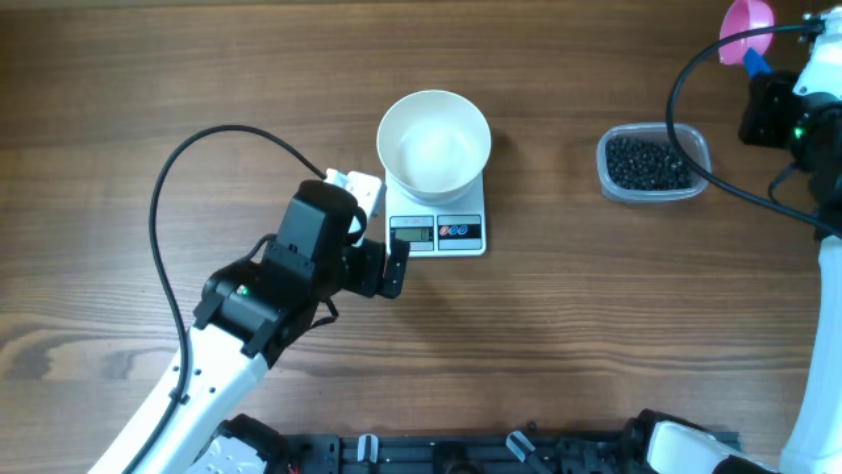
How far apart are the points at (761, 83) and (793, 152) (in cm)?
7.0
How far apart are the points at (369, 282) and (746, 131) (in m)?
0.406
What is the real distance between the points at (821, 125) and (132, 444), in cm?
60.8
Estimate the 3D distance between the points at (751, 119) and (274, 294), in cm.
46.8
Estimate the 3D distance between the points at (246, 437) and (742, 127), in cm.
61.6
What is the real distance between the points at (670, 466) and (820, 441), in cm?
25.1
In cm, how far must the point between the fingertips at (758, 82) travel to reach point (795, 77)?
8.6
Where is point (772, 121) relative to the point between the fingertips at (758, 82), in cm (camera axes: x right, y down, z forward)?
-3.1, 5.8, -7.9
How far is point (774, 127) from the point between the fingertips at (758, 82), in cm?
10.4
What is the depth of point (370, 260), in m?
0.650
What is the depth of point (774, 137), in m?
0.578
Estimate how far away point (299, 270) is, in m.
0.536
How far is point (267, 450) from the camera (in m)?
0.675
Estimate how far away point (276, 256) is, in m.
0.539
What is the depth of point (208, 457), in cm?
63.1
